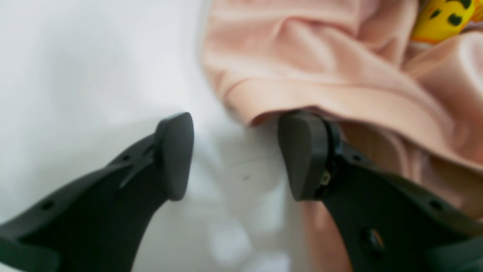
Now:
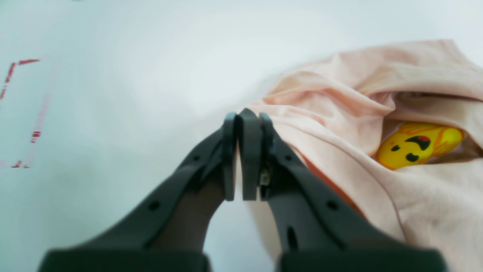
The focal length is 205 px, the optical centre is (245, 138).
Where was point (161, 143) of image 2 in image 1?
out of view
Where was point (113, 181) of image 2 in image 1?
out of view
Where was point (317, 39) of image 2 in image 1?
out of view
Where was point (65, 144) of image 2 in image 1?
out of view
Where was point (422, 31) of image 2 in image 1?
out of view
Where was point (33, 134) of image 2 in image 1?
out of view
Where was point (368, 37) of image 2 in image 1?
out of view
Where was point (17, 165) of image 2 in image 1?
out of view
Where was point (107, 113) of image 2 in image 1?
out of view
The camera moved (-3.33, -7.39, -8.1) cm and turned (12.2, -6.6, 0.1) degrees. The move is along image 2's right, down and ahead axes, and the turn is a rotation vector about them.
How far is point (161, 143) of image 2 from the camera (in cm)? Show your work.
Same point in image 1: out of view, so can't triangulate
Depth by eye: about 24.0 cm
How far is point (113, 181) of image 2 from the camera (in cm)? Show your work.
Same point in image 1: out of view, so can't triangulate
Depth by eye: about 22.6 cm
